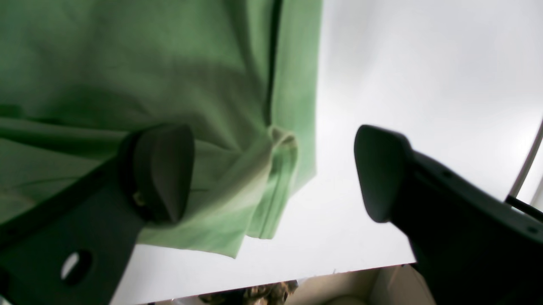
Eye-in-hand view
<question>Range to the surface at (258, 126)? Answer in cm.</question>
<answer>Somewhere near 17.1 cm.</answer>
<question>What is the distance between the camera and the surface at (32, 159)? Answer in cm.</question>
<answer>The surface at (32, 159) sits about 10.8 cm away.</answer>
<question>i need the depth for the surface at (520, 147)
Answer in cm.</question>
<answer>Roughly 31.6 cm from the viewpoint.</answer>
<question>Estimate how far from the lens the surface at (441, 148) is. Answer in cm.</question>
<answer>Roughly 26.2 cm.</answer>
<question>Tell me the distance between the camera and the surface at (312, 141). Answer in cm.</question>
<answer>Close to 20.1 cm.</answer>
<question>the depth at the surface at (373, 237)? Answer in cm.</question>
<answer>It's 28.1 cm away.</answer>
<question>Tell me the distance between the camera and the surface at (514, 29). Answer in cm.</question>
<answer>I'd say 22.9 cm.</answer>
